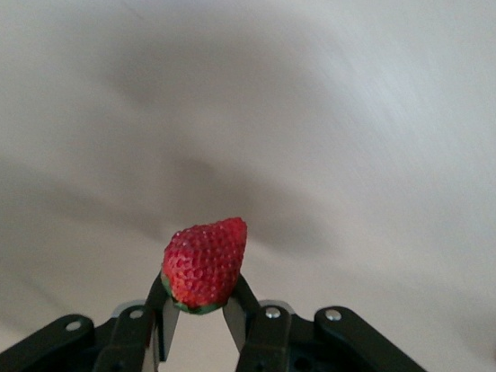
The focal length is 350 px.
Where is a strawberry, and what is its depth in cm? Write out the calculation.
Pixel: (202, 254)
Edges: (194, 312), (208, 224)
Apparent size = sqrt((208 - 194)^2 + (312 - 224)^2) = 89 px
Real size ≈ 3.3 cm
Depth = focal length * real size / apparent size = 350 * 3.3 / 89 = 13.0 cm
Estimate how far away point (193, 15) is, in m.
0.17
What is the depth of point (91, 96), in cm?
18.7
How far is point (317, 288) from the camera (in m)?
0.20
